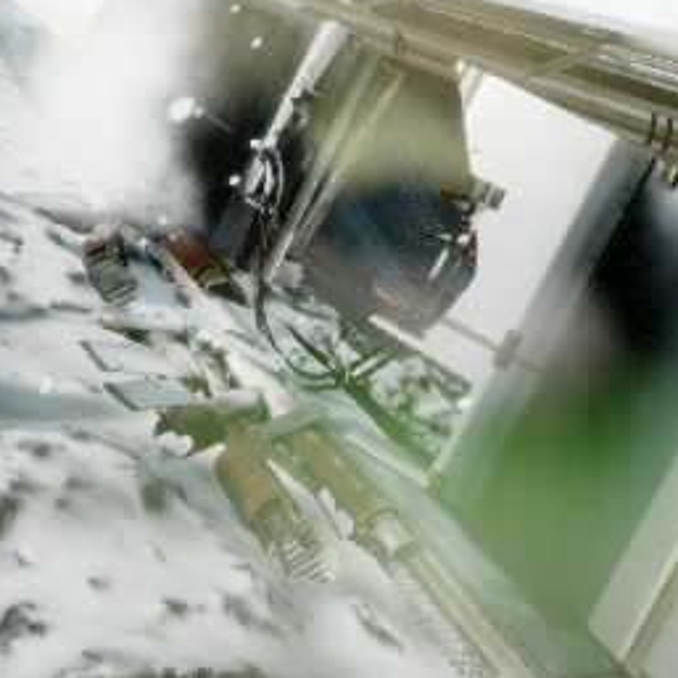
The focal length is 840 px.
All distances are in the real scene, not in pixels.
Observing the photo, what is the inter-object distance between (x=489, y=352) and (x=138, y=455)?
89.3 inches

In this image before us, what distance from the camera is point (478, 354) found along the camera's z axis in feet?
18.6

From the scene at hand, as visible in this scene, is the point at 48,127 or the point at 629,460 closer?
the point at 629,460

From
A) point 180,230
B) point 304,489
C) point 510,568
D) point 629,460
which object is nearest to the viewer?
point 629,460

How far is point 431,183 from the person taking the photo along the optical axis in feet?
66.1

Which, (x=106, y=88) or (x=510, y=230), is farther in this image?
(x=106, y=88)

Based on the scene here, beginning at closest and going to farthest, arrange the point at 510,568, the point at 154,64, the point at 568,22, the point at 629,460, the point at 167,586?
the point at 167,586 → the point at 629,460 → the point at 510,568 → the point at 568,22 → the point at 154,64

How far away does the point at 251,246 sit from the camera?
30.0ft

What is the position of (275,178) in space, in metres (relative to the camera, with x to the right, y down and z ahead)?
(-0.59, -1.62, 8.28)

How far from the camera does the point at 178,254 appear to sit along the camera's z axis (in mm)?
8632

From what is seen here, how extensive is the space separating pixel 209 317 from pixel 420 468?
2.65 m

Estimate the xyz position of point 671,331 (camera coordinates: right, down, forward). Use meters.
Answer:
(2.02, -0.06, 4.93)

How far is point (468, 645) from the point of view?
4.61 m

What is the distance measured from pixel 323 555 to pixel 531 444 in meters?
1.58

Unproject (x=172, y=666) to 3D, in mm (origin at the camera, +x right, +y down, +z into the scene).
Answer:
(-567, 1142, 3325)

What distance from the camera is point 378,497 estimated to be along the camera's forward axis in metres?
5.35

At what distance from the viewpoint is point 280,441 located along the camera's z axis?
20.4 feet

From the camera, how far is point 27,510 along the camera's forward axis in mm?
3748

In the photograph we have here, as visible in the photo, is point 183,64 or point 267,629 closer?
point 267,629

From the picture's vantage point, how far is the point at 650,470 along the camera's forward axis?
4885 millimetres

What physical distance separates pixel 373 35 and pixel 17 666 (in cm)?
727

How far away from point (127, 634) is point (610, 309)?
3399 millimetres

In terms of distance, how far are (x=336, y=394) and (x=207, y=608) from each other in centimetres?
323
